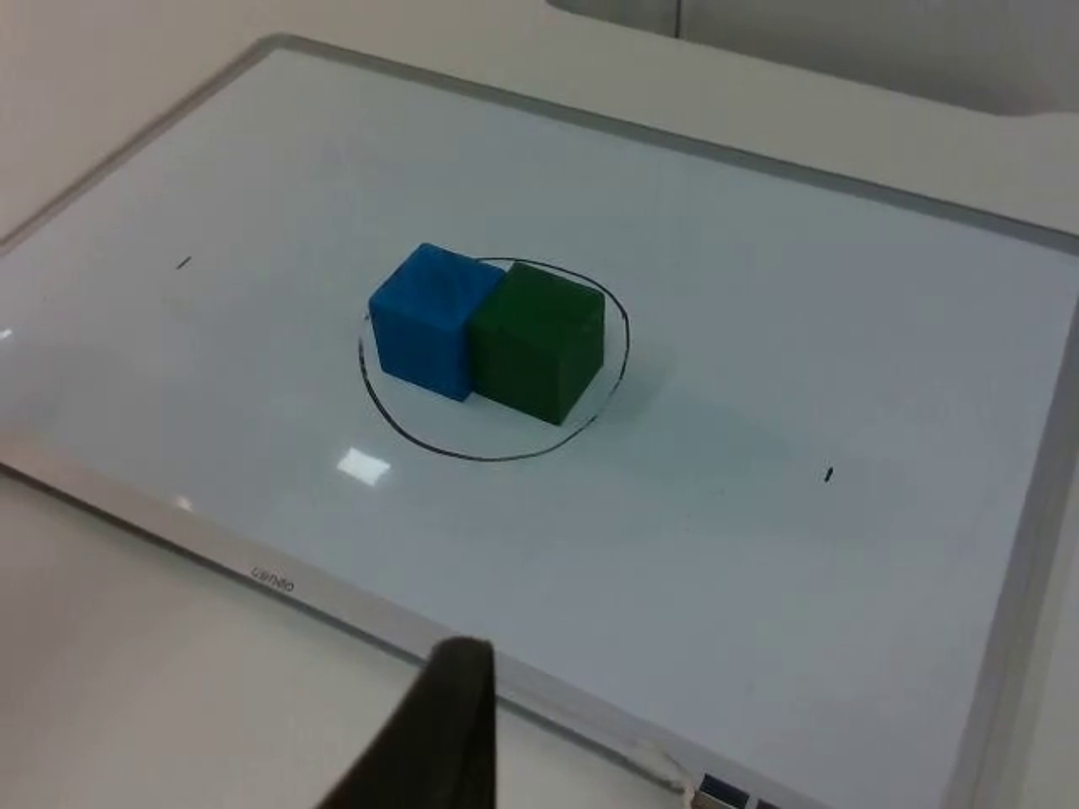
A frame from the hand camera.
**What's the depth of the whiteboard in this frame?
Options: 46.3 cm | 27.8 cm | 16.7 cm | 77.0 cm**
46.3 cm

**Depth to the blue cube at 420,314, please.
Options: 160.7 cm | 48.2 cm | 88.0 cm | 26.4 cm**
48.2 cm

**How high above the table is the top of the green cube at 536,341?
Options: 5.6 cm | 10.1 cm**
5.6 cm

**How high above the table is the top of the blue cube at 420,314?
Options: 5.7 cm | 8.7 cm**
5.7 cm

